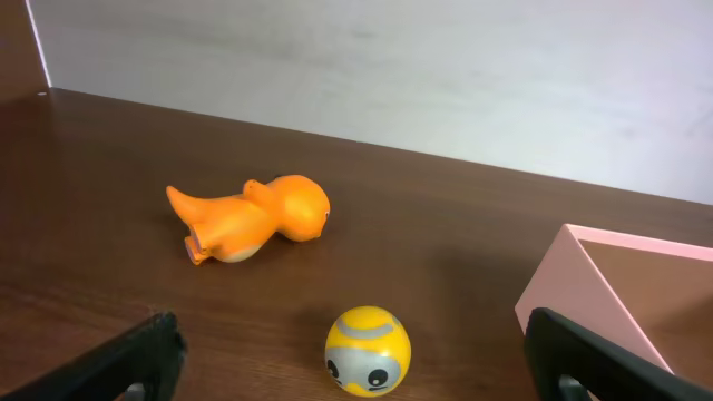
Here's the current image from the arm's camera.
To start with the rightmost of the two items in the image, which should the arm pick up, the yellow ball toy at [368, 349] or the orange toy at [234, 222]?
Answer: The yellow ball toy
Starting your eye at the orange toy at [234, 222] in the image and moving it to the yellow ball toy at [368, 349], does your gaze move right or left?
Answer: Right
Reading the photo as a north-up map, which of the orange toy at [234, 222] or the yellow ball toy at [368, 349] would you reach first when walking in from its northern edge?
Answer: The orange toy
